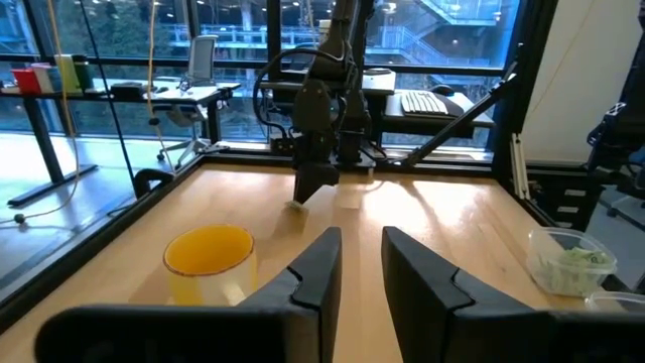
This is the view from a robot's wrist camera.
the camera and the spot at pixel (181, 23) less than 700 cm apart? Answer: Yes.
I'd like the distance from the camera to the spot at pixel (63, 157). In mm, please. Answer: 2664 mm.
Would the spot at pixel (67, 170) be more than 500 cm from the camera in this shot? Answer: No.
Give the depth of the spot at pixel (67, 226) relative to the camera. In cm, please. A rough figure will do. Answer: 183 cm.
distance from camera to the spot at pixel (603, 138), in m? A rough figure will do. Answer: 0.70 m.
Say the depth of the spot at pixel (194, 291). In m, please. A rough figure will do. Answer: 0.29 m.
